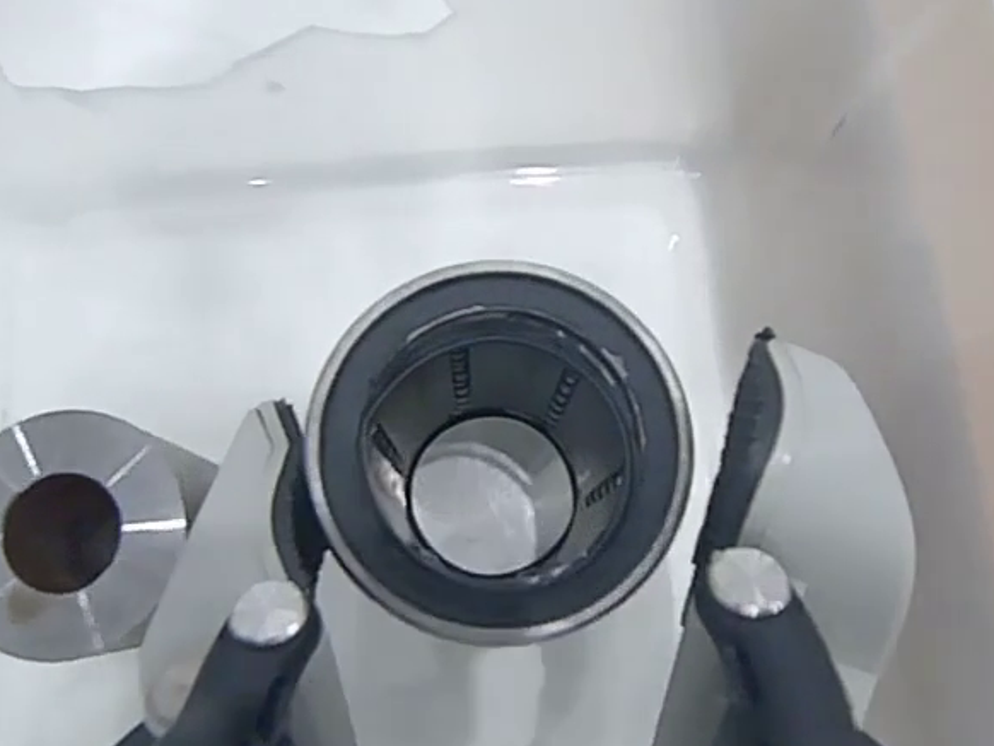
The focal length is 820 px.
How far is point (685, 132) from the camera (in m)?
0.188
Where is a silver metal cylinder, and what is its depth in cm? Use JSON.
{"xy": [65, 535], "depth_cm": 12.9}
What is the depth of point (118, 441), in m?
0.126
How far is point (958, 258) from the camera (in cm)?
10.9
